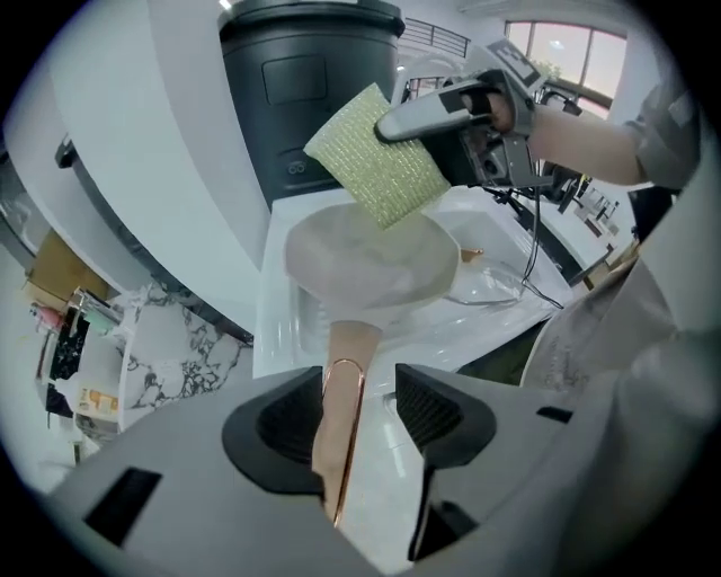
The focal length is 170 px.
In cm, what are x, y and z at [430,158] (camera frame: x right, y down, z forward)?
(6.7, -12.2, 13.4)

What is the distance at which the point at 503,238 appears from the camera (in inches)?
15.52

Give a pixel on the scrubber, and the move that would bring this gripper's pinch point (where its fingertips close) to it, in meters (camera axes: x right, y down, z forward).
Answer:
(377, 157), offset (0.007, -0.168, 0.021)

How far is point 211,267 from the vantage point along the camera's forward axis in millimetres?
300

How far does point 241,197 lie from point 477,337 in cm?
51.9

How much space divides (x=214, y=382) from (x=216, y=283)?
1.225 ft

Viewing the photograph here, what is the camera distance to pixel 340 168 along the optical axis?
0.443 ft

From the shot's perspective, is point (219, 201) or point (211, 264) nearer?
point (219, 201)

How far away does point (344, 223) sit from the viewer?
0.376 metres

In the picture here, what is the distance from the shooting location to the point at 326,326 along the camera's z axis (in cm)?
27.2

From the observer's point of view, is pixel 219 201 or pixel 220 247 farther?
pixel 220 247

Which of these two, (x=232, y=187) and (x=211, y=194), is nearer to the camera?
(x=211, y=194)

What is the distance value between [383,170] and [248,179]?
0.369 meters

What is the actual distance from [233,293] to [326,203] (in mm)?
339

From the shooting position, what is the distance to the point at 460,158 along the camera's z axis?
13.9 cm

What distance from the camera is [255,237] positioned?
0.347 m

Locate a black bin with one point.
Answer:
(311, 90)

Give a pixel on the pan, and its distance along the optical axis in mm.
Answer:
(366,265), 364 mm

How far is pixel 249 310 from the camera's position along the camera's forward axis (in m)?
0.471

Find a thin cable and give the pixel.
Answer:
[530,271]

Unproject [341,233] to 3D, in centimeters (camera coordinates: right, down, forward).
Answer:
(-4.3, -11.7, 38.0)
